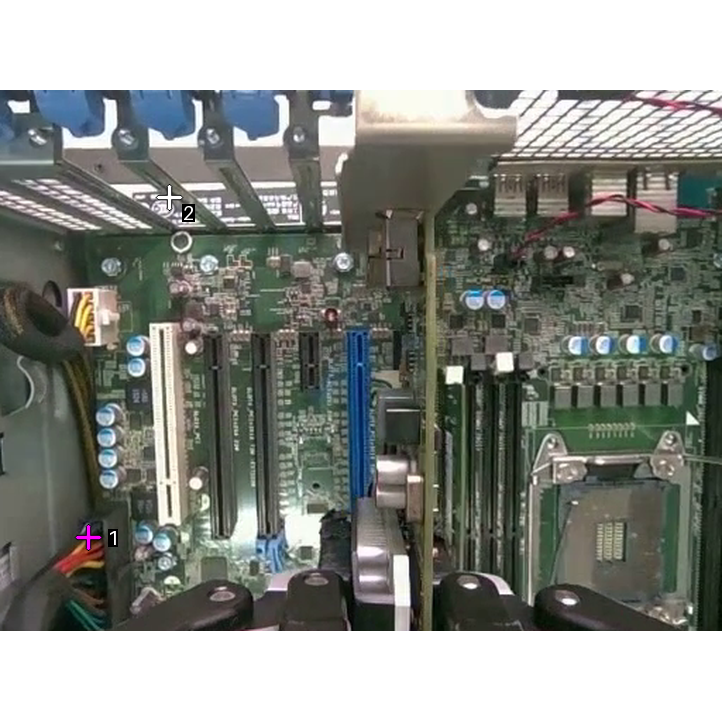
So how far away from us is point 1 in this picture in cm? 21.7
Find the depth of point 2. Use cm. 17.4
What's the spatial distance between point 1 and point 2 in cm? 13.8
